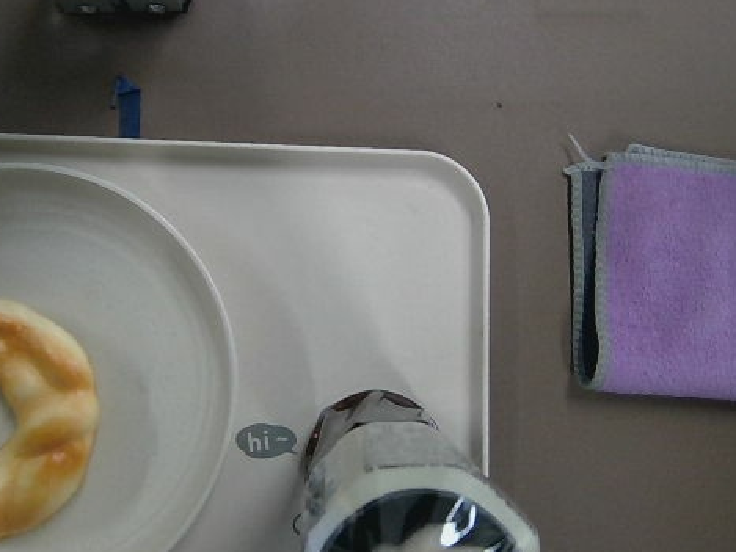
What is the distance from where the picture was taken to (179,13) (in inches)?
13.98

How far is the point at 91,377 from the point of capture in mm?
322

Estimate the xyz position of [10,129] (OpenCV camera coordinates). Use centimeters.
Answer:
(-17.6, -7.2, 34.5)

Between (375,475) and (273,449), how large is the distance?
0.169 meters

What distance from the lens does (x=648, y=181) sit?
363 mm

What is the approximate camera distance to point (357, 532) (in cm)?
18.0

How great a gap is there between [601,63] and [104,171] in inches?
10.14

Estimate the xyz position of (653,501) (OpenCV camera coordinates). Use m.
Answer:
(0.138, 0.109, 0.365)

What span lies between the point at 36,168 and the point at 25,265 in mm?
50

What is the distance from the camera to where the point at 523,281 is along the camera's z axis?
1.200 feet

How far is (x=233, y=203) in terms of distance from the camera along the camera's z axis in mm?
352

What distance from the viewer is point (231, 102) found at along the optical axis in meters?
0.356

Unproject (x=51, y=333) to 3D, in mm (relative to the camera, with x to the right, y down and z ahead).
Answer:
(-139, 25, 315)

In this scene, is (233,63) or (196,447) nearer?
(196,447)

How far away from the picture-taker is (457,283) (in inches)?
14.22

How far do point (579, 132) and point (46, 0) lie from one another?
27.8 centimetres

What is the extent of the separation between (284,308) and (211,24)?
0.148 meters

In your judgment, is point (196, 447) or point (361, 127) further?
point (361, 127)

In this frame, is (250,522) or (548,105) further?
(548,105)

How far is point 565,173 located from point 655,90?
6.5cm

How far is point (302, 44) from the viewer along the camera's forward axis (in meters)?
0.361
